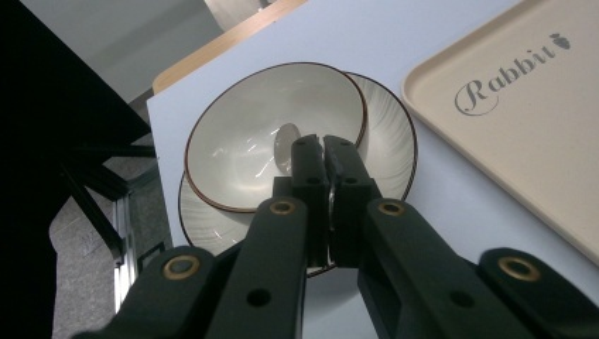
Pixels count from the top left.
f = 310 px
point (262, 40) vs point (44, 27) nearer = Point (262, 40).
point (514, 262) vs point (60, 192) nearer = Point (514, 262).
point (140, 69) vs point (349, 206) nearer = Point (349, 206).
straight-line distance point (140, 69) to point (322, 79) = 1.771 m.
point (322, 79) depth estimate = 0.203 m.
